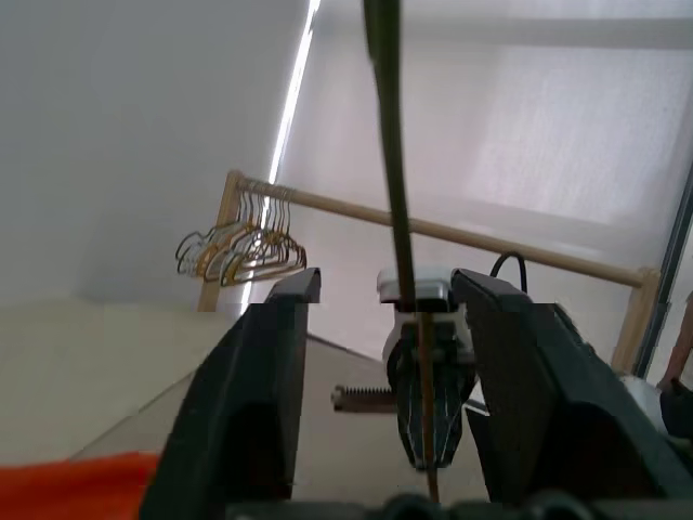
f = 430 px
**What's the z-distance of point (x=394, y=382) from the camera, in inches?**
10.8 inches

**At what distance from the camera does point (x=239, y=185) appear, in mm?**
839 millimetres

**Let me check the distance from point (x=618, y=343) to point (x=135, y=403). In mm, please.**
775 millimetres

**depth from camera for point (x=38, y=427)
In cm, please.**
44.5 centimetres

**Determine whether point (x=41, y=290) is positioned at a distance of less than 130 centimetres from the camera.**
yes

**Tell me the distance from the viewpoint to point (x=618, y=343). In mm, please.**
737 millimetres

